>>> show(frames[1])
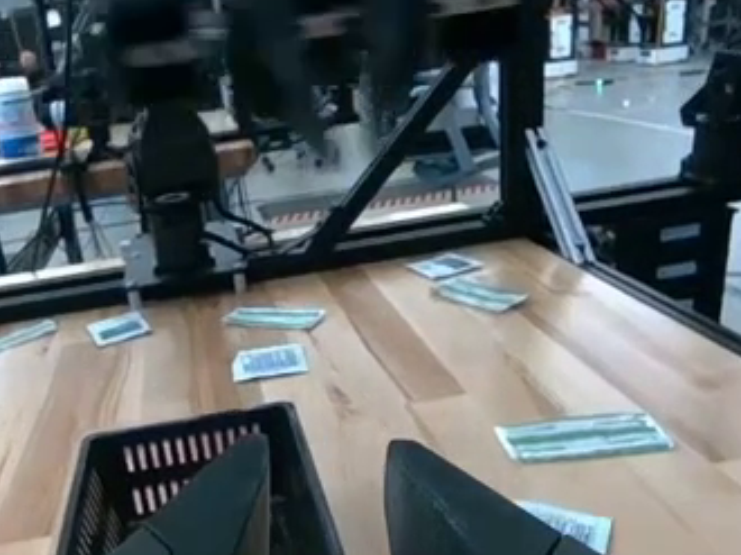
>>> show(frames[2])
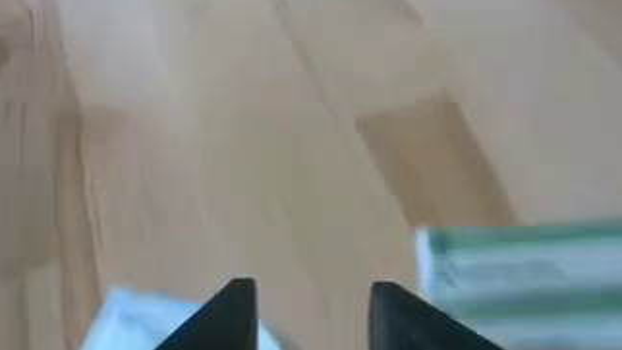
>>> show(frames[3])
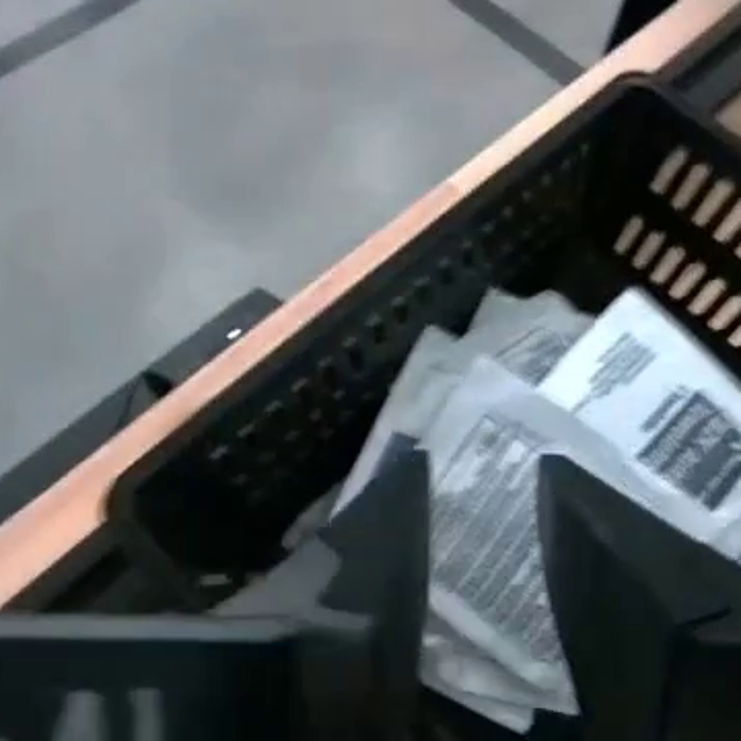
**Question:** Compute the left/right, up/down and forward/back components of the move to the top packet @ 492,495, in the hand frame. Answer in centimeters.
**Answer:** left 0.0 cm, down 0.2 cm, forward 0.3 cm

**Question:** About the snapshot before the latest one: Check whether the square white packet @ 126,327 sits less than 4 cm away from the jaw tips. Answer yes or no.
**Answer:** no

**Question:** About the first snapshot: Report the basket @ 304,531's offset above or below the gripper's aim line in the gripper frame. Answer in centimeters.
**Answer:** down 13.3 cm

